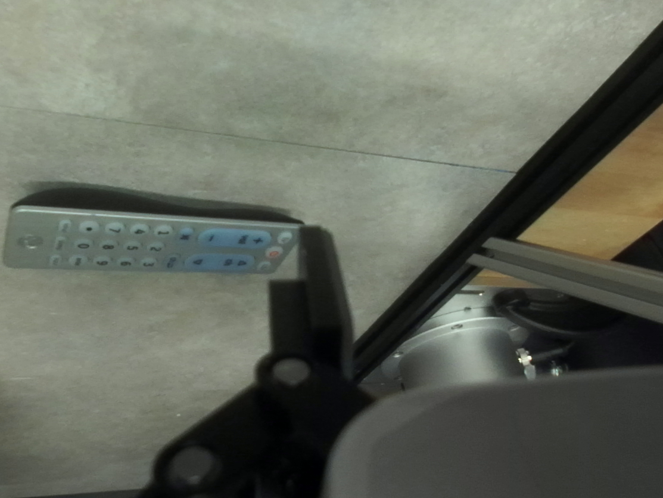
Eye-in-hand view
What is the distance between the camera and the spot at column 88, row 83 (cm)? Roughly is fine. Say it as you would aloud.
Answer:
twenty-six centimetres
Less than 10 centimetres from the camera: is that where the spot at column 577, row 280 is?
Answer:
no
Give the 3D distance separating the spot at column 88, row 83 and the remote control at column 150, row 242. Use cm. Roughly is fine. Say it as you would aloud.
Answer:
nine centimetres
